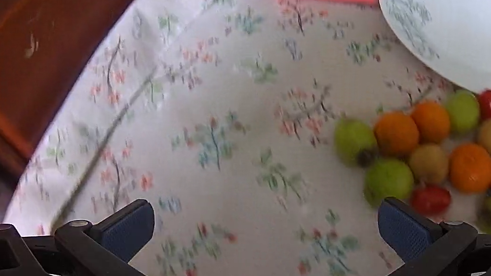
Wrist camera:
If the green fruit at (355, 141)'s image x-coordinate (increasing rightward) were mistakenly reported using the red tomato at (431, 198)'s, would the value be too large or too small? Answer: too large
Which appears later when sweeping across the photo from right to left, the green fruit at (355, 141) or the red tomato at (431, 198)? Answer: the green fruit
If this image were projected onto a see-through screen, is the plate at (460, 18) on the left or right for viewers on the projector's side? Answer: right
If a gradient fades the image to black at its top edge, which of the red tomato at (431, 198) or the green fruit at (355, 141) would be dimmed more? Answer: the green fruit
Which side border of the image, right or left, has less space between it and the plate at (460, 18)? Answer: right
